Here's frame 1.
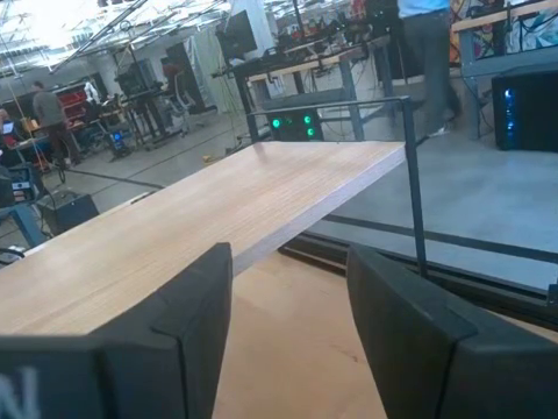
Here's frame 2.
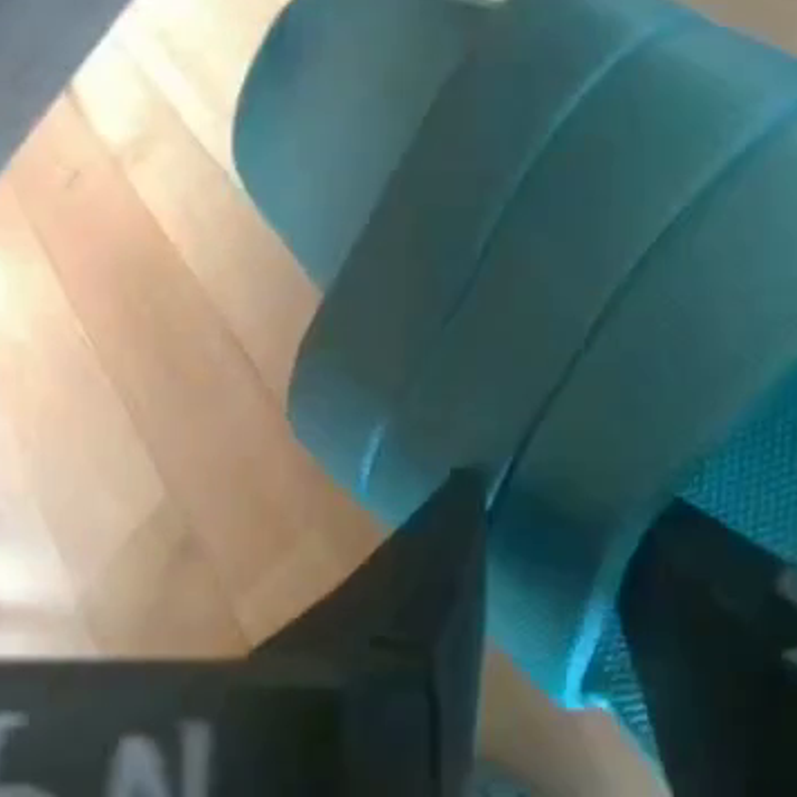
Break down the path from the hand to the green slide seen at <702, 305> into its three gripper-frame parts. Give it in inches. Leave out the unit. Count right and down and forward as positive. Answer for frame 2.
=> [0.7, -1.3, -0.2]
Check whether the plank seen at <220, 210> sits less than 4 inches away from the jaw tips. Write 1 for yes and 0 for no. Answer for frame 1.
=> 0
